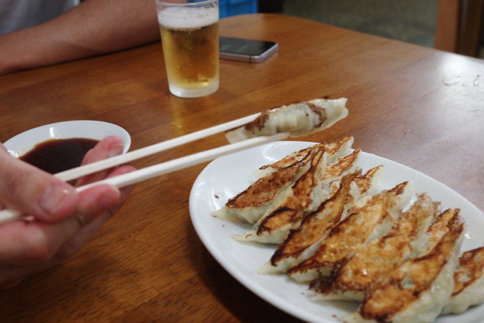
how long is the thing, the dumpling held by chopsticks at (293,119)
[centimetres]
8.0 cm
I want to know how far the pan-fried dumpling at (378,255) is from the camera. [centimetres]
38.2 cm
Can you measure the dumpling held by chopsticks at (293,119) to the smartphone at (246,49) in centimetres?
34.3 cm
Give the depth of the dumpling held by chopsticks at (293,119) relative to the camera. [centimetres]
42.4 cm
